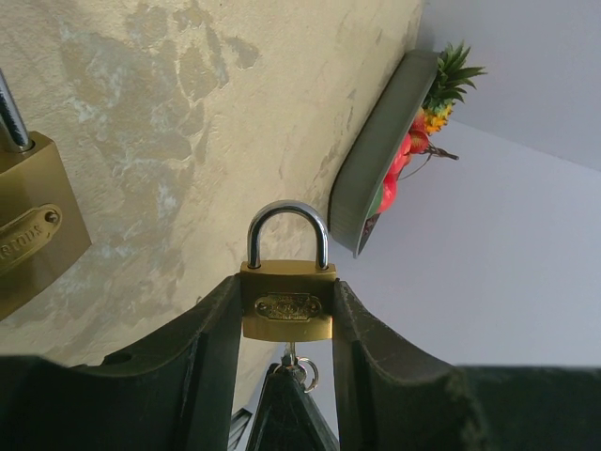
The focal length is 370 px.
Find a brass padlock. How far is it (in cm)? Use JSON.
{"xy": [286, 293], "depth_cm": 14.1}
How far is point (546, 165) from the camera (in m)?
0.746
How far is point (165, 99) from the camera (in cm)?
15.5
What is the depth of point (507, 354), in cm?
67.1
